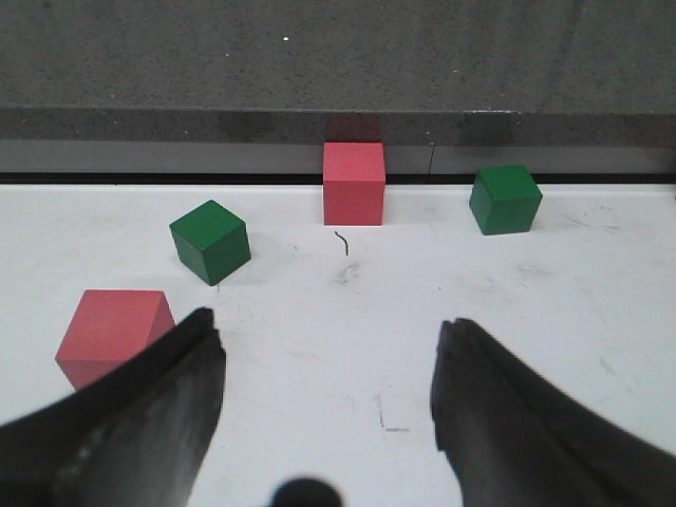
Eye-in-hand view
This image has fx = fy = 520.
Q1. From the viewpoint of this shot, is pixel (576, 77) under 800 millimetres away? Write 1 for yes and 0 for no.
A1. 1

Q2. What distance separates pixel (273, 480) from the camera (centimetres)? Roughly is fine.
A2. 35 centimetres

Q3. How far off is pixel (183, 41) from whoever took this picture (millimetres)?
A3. 603 millimetres

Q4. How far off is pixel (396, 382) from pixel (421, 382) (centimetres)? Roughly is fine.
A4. 2 centimetres

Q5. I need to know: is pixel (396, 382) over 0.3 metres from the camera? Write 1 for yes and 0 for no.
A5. 1

